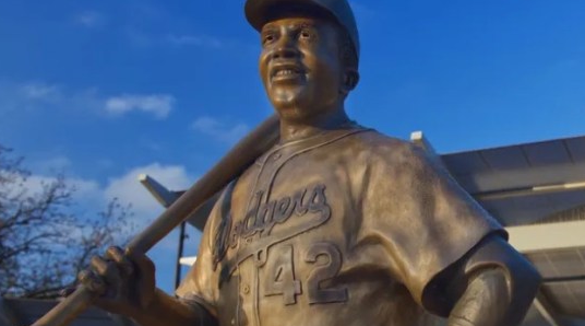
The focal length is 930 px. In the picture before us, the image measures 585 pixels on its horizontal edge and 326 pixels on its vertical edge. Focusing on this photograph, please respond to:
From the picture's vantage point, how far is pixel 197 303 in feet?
10.6

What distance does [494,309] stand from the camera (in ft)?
8.08

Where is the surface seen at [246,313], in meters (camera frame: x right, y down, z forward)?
(-0.15, 0.48, 2.96)

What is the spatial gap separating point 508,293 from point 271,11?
1.33m

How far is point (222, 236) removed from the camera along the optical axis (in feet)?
10.7

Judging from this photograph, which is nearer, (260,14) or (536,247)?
(260,14)

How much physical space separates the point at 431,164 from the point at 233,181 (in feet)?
2.91

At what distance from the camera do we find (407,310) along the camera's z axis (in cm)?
279

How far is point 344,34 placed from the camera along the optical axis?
10.4 ft

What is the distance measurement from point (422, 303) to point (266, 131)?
1064 millimetres

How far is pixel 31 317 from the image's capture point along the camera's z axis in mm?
14710

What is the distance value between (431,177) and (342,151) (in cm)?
36

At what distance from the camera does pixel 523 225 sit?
12.7 metres

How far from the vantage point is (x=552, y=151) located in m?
11.3

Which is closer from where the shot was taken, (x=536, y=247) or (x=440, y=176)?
(x=440, y=176)

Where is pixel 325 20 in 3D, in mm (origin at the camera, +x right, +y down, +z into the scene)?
(113, -485, 3157)

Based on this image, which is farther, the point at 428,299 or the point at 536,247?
the point at 536,247

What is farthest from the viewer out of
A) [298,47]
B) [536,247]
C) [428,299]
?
[536,247]

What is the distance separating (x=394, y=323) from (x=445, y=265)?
28cm

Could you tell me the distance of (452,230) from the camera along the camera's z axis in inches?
104

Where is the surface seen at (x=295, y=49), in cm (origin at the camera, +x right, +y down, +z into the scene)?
(1, -38, 312)

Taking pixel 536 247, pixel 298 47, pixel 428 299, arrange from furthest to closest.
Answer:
pixel 536 247, pixel 298 47, pixel 428 299

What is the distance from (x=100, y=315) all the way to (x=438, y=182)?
13.4m
